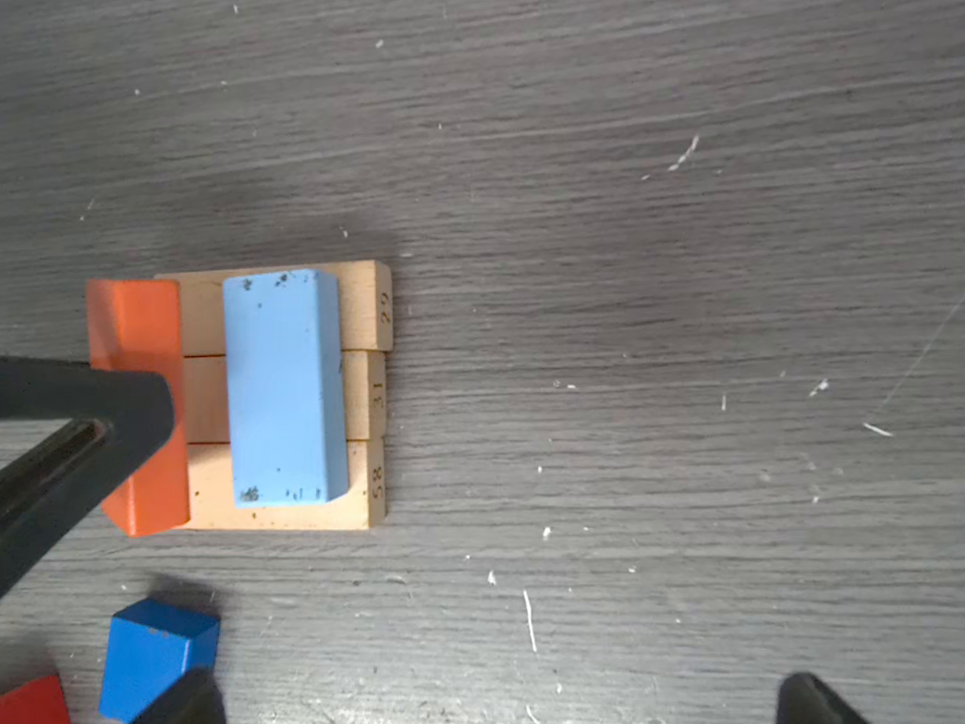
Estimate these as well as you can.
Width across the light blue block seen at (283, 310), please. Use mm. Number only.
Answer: 31
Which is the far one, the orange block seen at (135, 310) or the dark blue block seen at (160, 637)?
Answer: dark blue block
